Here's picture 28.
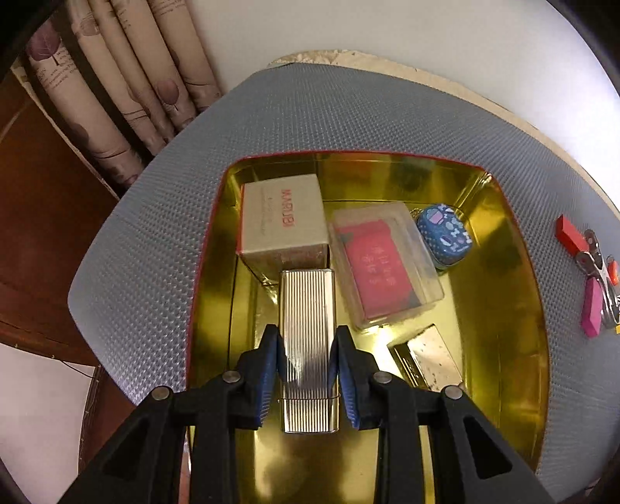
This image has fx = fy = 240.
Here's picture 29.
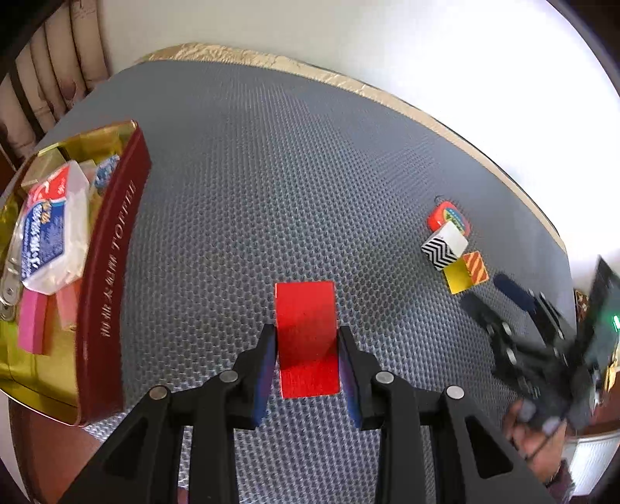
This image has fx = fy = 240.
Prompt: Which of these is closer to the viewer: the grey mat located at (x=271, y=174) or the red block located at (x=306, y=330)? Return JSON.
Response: {"answer": "red block"}

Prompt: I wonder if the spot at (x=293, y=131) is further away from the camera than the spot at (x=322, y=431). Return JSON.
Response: {"answer": true}

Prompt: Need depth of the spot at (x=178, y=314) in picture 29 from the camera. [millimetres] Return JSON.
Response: {"answer_mm": 151}

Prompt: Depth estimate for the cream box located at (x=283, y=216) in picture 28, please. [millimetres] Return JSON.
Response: {"answer_mm": 109}

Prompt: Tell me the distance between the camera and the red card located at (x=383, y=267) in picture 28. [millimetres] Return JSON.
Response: {"answer_mm": 126}

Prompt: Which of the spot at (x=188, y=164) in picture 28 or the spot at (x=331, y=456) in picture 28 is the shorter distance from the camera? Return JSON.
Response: {"answer": "spot at (x=331, y=456) in picture 28"}

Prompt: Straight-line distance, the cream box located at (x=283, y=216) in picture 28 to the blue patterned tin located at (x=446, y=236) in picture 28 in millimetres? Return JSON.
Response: {"answer_mm": 99}

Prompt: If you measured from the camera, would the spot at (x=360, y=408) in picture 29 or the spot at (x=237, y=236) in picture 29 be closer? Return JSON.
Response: {"answer": "spot at (x=360, y=408) in picture 29"}

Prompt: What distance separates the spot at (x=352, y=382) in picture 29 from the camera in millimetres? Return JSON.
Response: {"answer_mm": 81}

